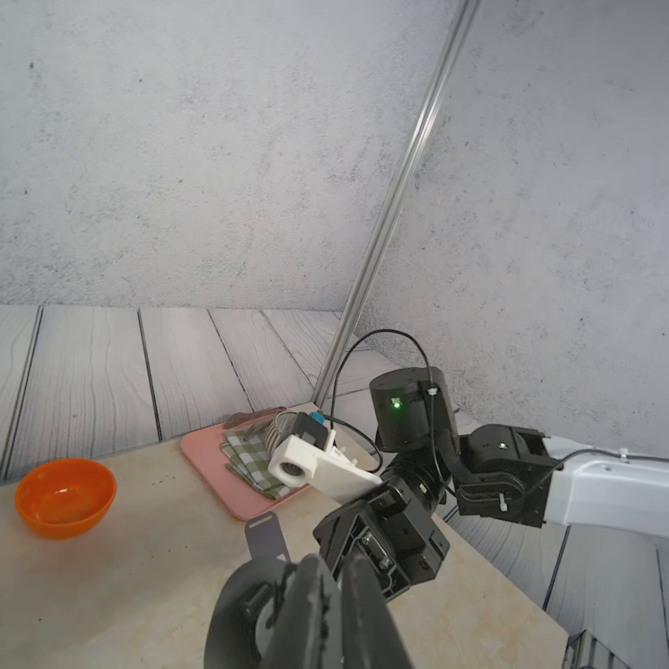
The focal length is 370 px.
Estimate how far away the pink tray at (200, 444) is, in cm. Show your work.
Actual span ≈ 21.1 cm
Edge pixels: (183, 438), (276, 505)
Apparent span = √((276 - 183)² + (505 - 438)²) = 115 px
Depth = focal length × actual span / apparent span = 370 × 21.1 / 115 = 67.9 cm
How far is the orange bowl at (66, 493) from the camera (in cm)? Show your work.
Actual span ≈ 10.4 cm
Edge pixels: (55, 461), (79, 534)
Apparent span = √((79 - 55)² + (534 - 461)²) = 77 px
Depth = focal length × actual span / apparent span = 370 × 10.4 / 77 = 50.0 cm
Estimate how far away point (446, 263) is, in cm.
80.1
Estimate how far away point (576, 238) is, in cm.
64.9
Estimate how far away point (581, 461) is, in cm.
30.4
